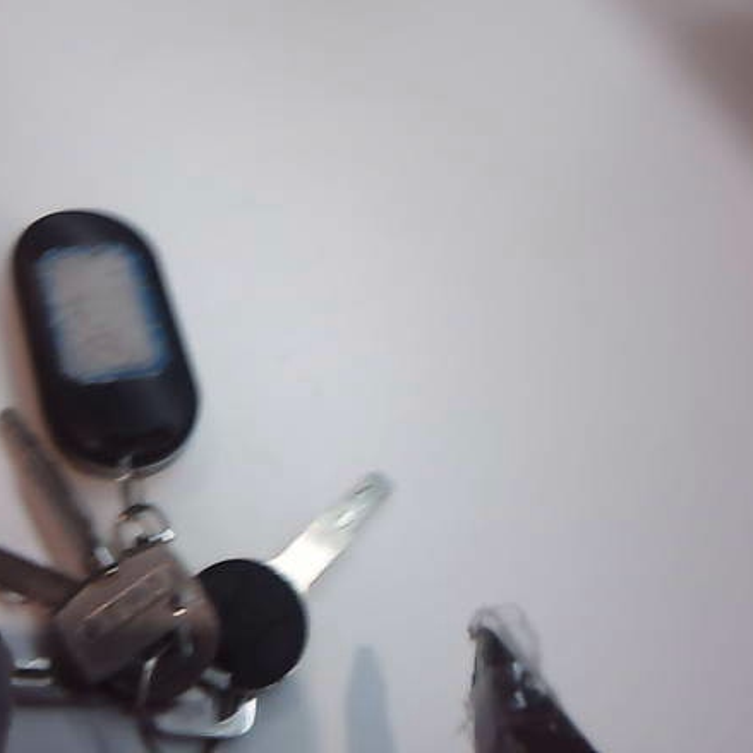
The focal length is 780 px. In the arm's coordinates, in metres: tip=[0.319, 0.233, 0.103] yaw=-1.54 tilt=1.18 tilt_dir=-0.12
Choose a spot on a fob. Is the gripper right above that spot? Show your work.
Fob: at (110, 362)
Where the gripper would land: (152, 723)
Error right in the image ≈ -0.022 m
Error up in the image ≈ 0.072 m
Image right, in the arm's axes = (cos(yaw), sin(yaw)) = (cos(-1.54), sin(-1.54)) = (0.031, -1.000)
Image up, in the arm's axes = (-sin(yaw), cos(yaw)) = (1.000, 0.031)
Move = error right · image right + error up · image up = -0.022 · (0.031, -1.000) + 0.072 · (1.000, 0.031) = (0.071, 0.024) m
Target = tip + move = (0.319, 0.233) + (0.071, 0.024) = (0.390, 0.257) m
Distance to move = √(0.071² + 0.024²) = 0.075 m
Lined up (within 0.02 m)? 0.075 ≥ 0.02, so no
